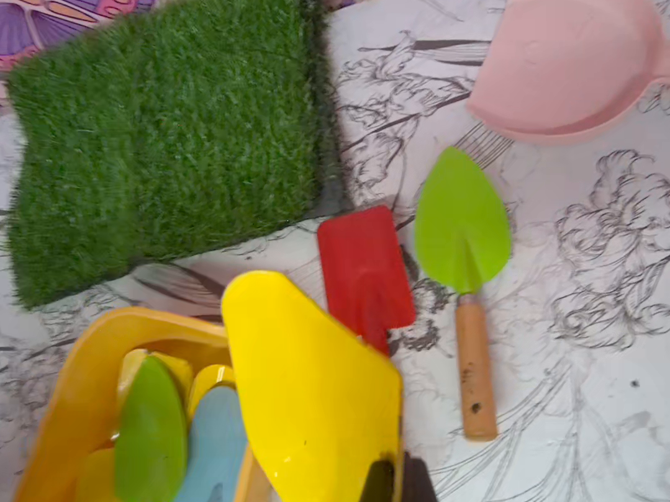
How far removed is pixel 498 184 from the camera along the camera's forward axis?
12.36 inches

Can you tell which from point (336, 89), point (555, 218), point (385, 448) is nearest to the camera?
point (385, 448)

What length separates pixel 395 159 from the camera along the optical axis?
354 millimetres

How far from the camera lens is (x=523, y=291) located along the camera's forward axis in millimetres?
285

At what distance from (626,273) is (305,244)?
24.6 cm

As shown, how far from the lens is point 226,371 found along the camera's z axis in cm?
33.4

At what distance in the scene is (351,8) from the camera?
0.418 metres

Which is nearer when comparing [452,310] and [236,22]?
[452,310]

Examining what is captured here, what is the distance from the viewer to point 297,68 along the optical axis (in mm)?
380

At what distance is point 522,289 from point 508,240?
3.5 cm

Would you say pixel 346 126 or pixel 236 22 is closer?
pixel 346 126

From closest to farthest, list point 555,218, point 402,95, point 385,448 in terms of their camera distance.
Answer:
point 385,448
point 555,218
point 402,95

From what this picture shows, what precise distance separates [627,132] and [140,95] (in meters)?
0.427

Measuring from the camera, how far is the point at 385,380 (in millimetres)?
94

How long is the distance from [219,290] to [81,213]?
0.537 feet

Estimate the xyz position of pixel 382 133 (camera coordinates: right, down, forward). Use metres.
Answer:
(0.044, -0.097, 0.365)

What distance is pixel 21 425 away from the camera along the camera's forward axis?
41.7 cm

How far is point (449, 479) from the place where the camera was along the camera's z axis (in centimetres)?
27.2

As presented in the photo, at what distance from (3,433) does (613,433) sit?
0.500 m

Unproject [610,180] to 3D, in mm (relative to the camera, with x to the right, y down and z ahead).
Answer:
(203, -48, 282)

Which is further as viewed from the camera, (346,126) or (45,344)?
(45,344)

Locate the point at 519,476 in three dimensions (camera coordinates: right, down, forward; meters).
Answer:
(0.119, 0.136, 0.256)

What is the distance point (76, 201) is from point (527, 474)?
1.469 feet
